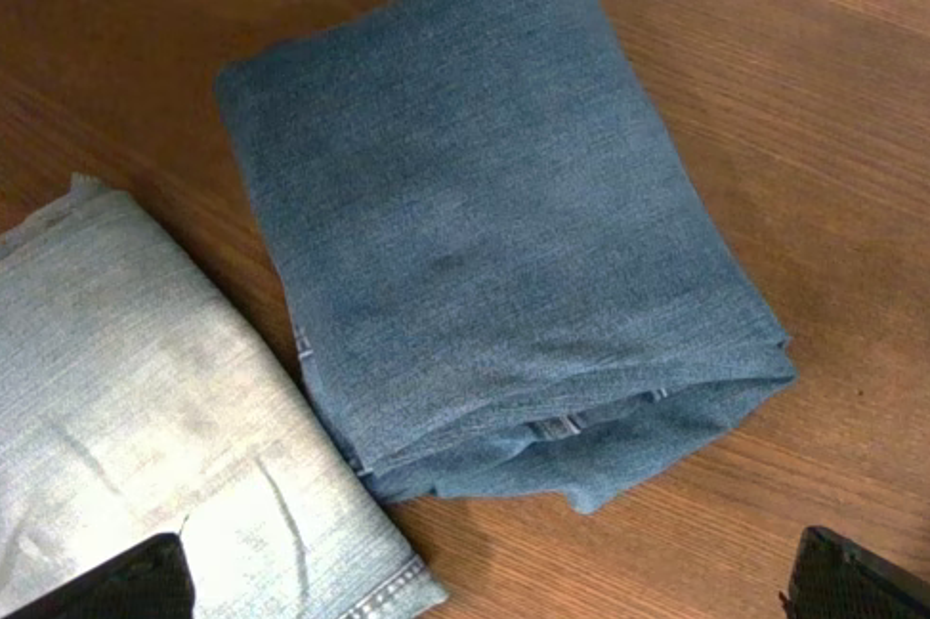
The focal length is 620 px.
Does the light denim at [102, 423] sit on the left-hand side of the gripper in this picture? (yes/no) Yes.
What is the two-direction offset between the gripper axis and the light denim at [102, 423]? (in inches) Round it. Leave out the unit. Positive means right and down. (-7, 3)
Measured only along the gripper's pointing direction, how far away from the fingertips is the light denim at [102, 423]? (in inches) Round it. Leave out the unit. 6
